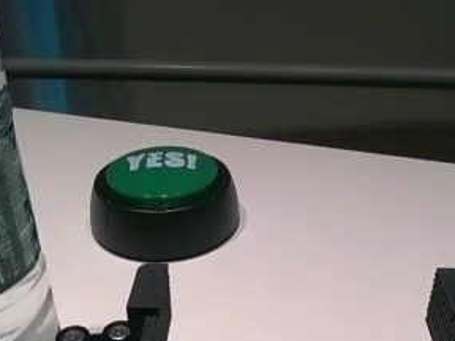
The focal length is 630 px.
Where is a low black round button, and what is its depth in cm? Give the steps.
Location: (166, 199)
Edge pixels: (92, 203), (237, 203)
Apparent size = 237 - 92 = 145 px
Actual size ≈ 8.1 cm
Distance from the camera = focal length × actual size / apparent size = 630 × 8.1 / 145 = 35.2 cm
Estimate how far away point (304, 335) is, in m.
0.292
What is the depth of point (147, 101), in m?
1.026
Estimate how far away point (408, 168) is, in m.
0.433
